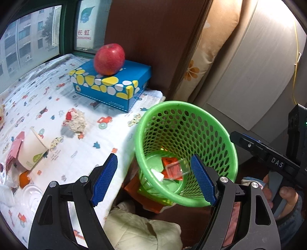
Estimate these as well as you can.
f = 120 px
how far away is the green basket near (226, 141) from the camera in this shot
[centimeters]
29.5 centimetres

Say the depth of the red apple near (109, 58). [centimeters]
23.8 centimetres

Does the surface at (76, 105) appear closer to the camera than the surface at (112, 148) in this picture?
no

